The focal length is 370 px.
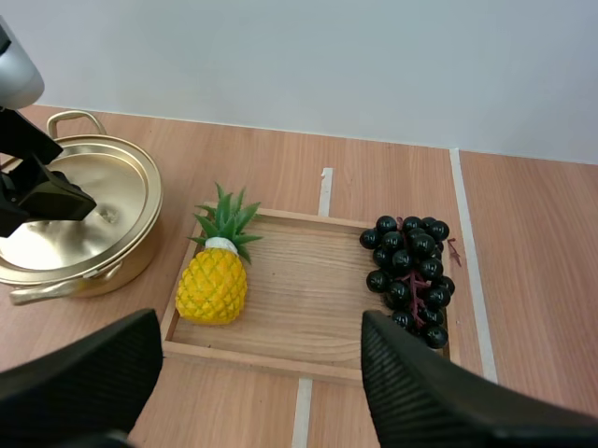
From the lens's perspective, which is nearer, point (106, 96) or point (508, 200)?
point (508, 200)

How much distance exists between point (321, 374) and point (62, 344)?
0.239 meters

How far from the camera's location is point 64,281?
269 mm

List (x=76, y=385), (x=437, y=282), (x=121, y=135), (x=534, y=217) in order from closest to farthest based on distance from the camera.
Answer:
(x=76, y=385) → (x=437, y=282) → (x=534, y=217) → (x=121, y=135)

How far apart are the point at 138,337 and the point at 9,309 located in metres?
0.343

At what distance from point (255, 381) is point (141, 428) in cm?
9.8

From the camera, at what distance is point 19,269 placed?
29.1 centimetres

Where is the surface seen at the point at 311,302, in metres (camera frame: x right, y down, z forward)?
(0.009, 0.073, 0.350)

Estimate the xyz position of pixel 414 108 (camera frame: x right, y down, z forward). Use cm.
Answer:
(13.6, -14.3, 43.9)

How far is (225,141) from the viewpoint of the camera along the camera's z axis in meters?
0.479

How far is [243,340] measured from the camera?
32.9 centimetres

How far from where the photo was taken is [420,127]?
46.1 centimetres

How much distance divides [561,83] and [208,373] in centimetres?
46.7

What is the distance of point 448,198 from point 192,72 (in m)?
0.344

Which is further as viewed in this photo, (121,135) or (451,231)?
(121,135)

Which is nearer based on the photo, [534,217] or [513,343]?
[513,343]

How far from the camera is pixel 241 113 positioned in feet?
1.569

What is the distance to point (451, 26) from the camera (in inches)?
13.98

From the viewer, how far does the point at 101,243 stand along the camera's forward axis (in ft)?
1.012

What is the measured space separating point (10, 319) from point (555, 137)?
24.93 inches

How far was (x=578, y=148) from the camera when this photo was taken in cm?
45.7

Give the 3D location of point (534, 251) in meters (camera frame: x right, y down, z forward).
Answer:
(0.256, 0.027, 0.397)

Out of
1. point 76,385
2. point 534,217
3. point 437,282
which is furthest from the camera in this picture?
point 534,217
